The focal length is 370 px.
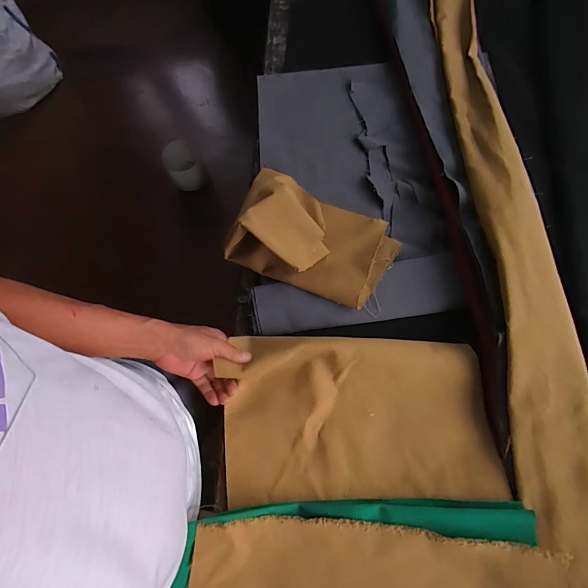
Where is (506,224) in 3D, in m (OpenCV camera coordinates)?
(0.308, -0.101, 0.533)

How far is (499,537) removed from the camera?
46.1 cm

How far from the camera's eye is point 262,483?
1.683 feet

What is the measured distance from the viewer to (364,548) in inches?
18.70

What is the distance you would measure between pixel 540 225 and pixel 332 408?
39.8 cm

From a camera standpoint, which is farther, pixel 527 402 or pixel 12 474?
pixel 527 402

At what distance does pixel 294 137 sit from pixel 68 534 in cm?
64.0

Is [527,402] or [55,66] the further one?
[55,66]

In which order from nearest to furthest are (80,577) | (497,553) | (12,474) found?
(12,474) < (80,577) < (497,553)

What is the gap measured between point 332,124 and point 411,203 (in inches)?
8.61

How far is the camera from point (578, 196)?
2.085ft

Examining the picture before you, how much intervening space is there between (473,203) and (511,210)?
0.175 ft

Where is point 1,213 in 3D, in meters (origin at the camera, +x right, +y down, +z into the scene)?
(-1.383, -0.378, 1.734)

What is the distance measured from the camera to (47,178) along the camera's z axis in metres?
1.741

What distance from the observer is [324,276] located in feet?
1.868

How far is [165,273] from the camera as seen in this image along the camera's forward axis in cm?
204.5

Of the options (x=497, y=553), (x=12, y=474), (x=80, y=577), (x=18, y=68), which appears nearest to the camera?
(x=12, y=474)

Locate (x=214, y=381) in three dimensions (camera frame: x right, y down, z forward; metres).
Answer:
(-0.114, 0.126, 0.528)

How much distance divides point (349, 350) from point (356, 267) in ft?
0.427

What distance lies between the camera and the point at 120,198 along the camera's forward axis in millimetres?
1771

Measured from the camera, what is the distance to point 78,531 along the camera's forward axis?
0.757 feet

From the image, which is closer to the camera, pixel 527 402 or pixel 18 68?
pixel 527 402

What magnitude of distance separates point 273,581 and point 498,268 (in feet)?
1.698
